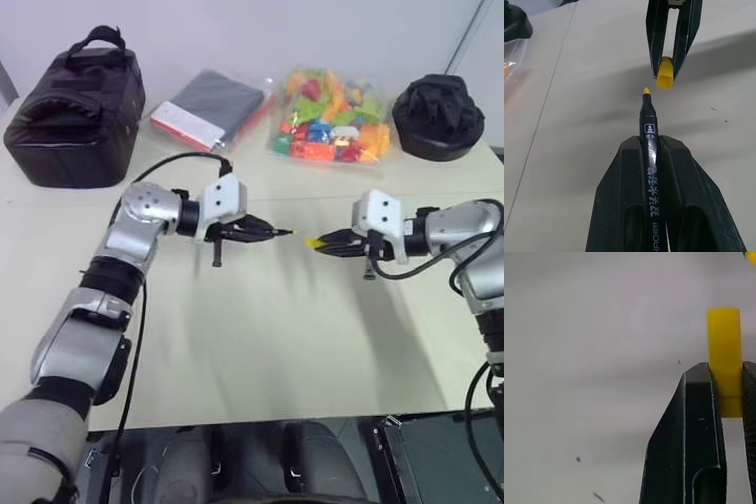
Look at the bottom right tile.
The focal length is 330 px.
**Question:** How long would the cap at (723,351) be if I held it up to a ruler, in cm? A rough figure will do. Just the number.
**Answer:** 3

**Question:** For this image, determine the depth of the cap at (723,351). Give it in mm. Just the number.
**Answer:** 91

